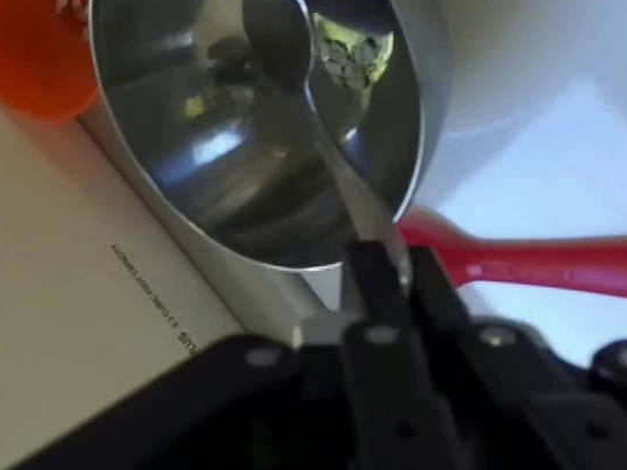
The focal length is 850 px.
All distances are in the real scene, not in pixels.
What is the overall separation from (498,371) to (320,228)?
141mm

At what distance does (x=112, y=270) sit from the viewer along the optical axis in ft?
1.134

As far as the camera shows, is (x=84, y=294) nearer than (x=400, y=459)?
No

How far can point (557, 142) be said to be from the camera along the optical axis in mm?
264

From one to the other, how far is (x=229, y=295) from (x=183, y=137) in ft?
0.347

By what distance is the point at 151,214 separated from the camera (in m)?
0.359

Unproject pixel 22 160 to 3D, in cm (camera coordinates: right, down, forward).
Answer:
(-12.3, -3.1, 34.5)

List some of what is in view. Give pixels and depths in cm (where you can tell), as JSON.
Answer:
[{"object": "silver bowl", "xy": [168, 51], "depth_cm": 27.1}, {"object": "slim silver spoon", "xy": [345, 177]}]

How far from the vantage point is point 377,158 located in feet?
0.858

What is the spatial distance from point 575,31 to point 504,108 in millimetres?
32

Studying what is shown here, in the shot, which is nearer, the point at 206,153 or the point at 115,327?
the point at 206,153

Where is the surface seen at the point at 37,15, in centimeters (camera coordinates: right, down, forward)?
(-12.1, -9.6, 35.8)

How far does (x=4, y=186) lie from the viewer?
0.341 m

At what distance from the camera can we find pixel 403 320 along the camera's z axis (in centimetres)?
13.6

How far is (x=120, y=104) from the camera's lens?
0.266 m

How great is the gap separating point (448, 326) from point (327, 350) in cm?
2.0

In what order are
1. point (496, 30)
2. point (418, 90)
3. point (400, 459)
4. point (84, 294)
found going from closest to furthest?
point (400, 459), point (418, 90), point (496, 30), point (84, 294)

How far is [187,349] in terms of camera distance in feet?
1.134
